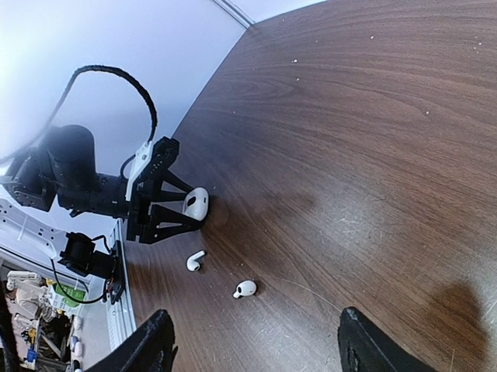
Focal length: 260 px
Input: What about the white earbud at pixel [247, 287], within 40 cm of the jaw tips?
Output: yes
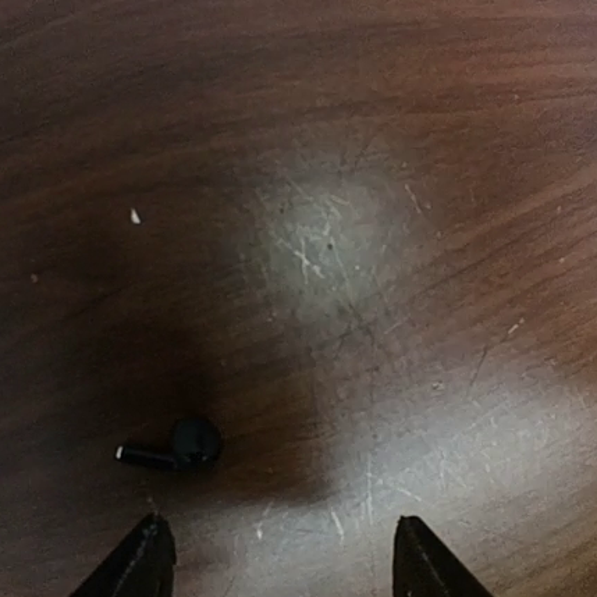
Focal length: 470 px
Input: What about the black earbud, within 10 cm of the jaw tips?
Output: yes
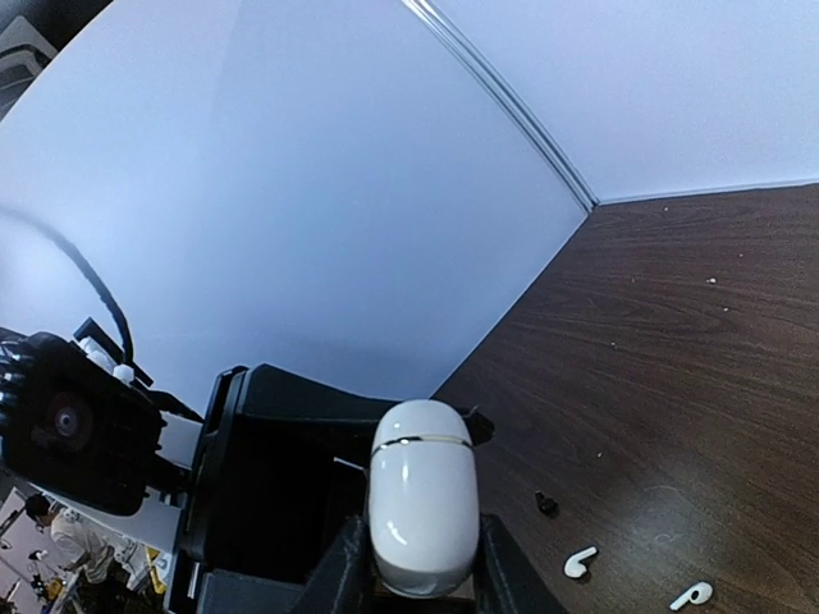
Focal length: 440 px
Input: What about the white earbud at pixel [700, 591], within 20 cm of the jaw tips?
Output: no
